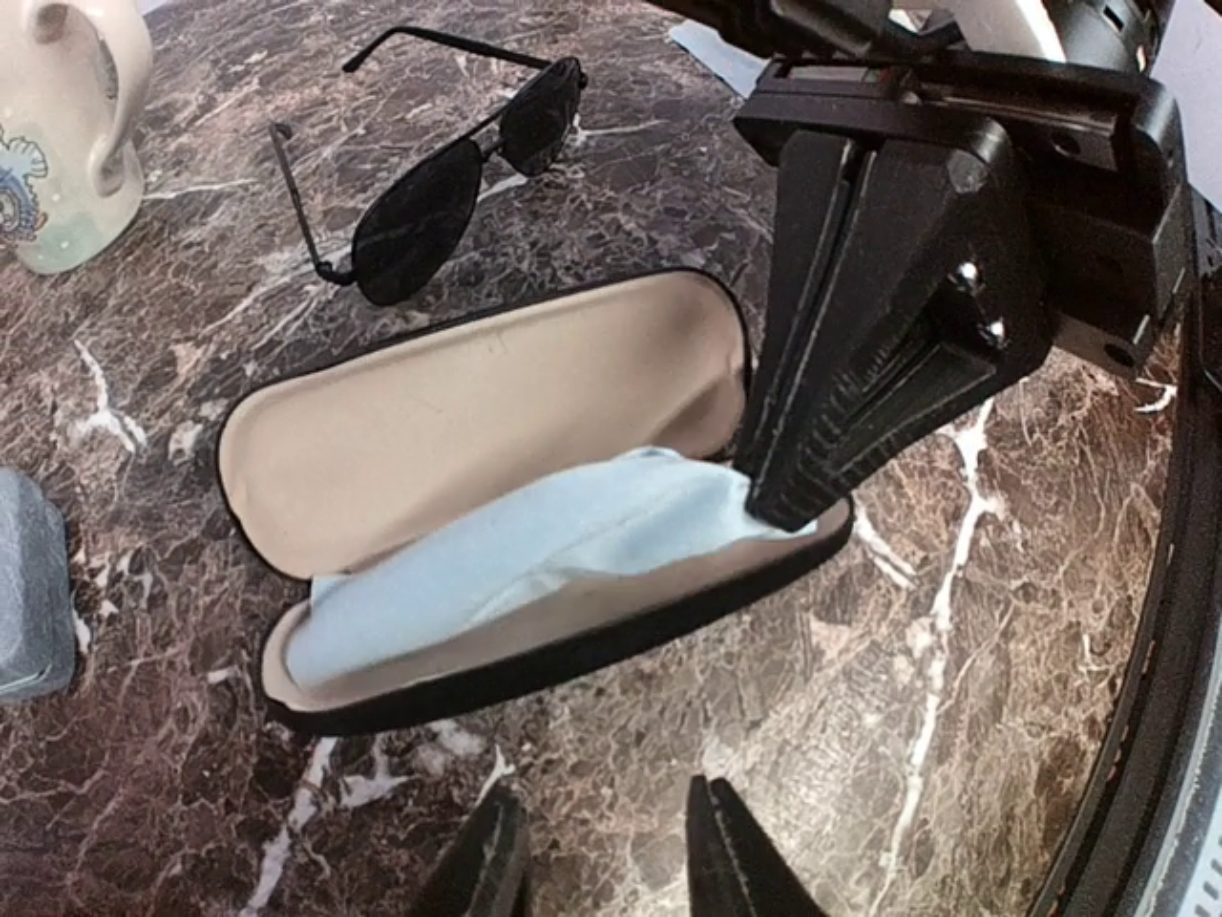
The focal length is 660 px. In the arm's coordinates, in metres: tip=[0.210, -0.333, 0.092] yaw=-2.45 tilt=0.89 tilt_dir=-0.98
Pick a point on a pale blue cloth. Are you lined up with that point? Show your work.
Pale blue cloth: pixel (642, 511)
Where the gripper would land if lowered straight down: (571, 792)
Error right in the picture ≈ 0.010 m
Error up in the picture ≈ 0.057 m
Picture right, in the arm's axes = (cos(yaw), sin(yaw)) = (cos(-2.45), sin(-2.45)) = (-0.770, -0.638)
Picture up, in the arm's axes = (-sin(yaw), cos(yaw)) = (0.638, -0.770)
Move = error right * picture right + error up * picture up = 0.010 * (-0.770, -0.638) + 0.057 * (0.638, -0.770) = (0.029, -0.050) m
Goal = tip + move = (0.210, -0.333) + (0.029, -0.050) = (0.239, -0.383) m
Length of the move = sqrt(0.029^2 + (-0.050)^2) = 0.058 m
Lined up (within 0.02 m)? 0.058 >= 0.02, so no
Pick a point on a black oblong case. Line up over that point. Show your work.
Black oblong case: pixel (354, 457)
Where the gripper would land if lowered straight down: (571, 792)
Error right in the picture ≈ -0.062 m
Error up in the picture ≈ 0.086 m
Picture right, in the arm's axes = (cos(yaw), sin(yaw)) = (cos(-2.45), sin(-2.45)) = (-0.770, -0.638)
Picture up, in the arm's axes = (-sin(yaw), cos(yaw)) = (0.638, -0.770)
Move = error right * picture right + error up * picture up = -0.062 * (-0.770, -0.638) + 0.086 * (0.638, -0.770) = (0.103, -0.027) m
Goal = tip + move = (0.210, -0.333) + (0.103, -0.027) = (0.313, -0.360) m
Length of the move = sqrt(0.103^2 + (-0.027)^2) = 0.106 m
Already lined up (within 0.02 m)? 0.106 >= 0.02, so no
